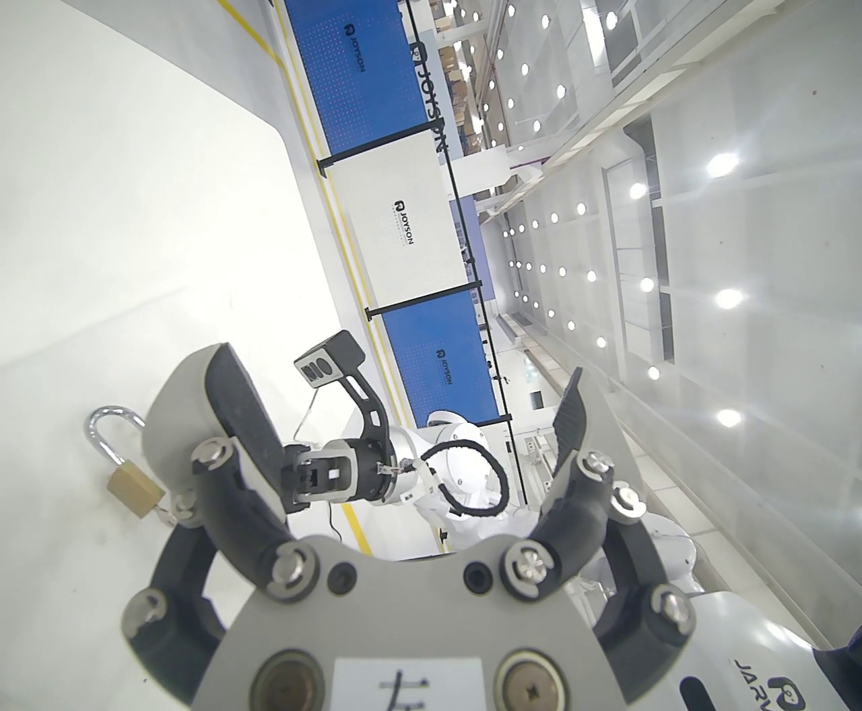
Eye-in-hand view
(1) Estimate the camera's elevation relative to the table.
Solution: 10.4in.
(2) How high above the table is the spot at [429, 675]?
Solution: 9.8in.
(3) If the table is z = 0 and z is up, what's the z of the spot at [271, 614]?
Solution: 8.8in.
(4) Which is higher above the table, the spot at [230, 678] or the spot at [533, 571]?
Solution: The spot at [533, 571].
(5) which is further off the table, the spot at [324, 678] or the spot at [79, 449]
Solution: The spot at [324, 678].
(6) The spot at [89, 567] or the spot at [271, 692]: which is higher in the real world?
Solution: The spot at [271, 692].
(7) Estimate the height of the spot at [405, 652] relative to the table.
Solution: 9.7in.
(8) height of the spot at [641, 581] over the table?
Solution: 11.6in.
